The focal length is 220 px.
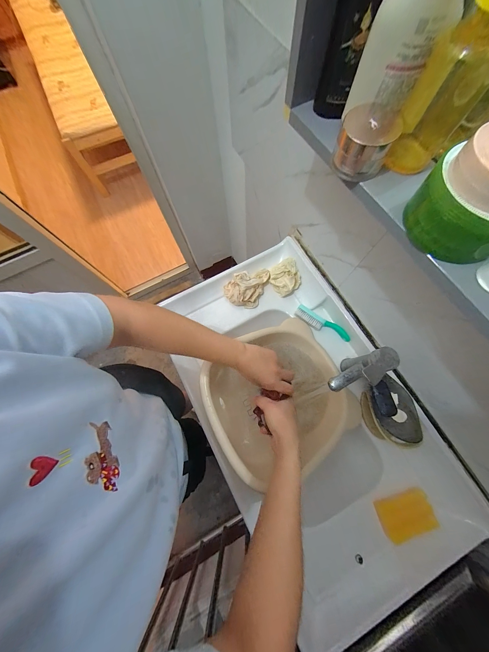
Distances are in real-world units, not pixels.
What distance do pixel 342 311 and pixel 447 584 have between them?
578mm

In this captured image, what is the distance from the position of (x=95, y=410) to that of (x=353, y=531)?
1.929 feet

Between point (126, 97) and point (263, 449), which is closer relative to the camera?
point (263, 449)

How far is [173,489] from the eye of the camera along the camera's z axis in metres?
0.33

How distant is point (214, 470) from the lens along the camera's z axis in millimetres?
1243

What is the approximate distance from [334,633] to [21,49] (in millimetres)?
3027

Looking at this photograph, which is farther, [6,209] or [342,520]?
[6,209]

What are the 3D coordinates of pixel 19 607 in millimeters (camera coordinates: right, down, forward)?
(-137, 171, 132)

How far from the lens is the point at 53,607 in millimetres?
143

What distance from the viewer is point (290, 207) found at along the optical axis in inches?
34.20

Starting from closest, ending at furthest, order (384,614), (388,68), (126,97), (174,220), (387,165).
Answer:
(388,68) < (387,165) < (384,614) < (126,97) < (174,220)

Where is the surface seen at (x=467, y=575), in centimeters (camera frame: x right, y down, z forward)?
(43.2, 48.2, 41.8)

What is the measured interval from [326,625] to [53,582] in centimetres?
55.0

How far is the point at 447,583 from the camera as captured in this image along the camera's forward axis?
0.42m

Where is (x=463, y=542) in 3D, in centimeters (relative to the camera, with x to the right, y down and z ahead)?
(43.9, 43.3, 43.3)

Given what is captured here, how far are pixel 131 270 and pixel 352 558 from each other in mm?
1943

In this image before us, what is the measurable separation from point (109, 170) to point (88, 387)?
2503 mm

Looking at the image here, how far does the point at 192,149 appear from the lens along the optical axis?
814 mm

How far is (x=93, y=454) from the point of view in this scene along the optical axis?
0.23 m

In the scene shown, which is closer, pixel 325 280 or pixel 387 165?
pixel 387 165

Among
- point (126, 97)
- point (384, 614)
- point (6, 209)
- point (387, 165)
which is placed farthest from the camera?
point (6, 209)

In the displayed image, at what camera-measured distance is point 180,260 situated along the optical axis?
5.526ft

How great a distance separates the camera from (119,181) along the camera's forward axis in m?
2.05
